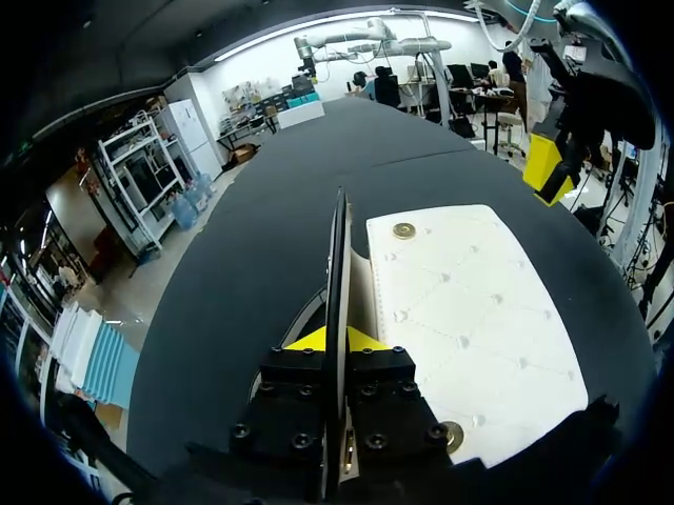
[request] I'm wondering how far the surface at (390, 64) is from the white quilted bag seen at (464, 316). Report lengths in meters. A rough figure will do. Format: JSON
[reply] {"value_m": 5.65}
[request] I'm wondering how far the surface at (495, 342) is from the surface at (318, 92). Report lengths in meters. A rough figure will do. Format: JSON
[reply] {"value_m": 5.71}
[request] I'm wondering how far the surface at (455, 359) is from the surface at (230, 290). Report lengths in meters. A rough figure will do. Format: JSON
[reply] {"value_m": 0.27}
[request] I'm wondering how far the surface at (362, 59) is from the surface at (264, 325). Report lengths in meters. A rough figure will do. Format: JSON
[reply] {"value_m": 5.29}
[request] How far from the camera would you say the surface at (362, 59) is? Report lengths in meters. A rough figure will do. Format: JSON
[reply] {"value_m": 3.43}
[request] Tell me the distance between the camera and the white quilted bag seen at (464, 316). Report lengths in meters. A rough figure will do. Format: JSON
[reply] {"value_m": 0.11}
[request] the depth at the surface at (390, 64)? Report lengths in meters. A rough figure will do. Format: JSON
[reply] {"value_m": 3.64}
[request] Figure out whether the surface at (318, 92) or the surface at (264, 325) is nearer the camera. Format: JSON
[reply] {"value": "surface at (264, 325)"}
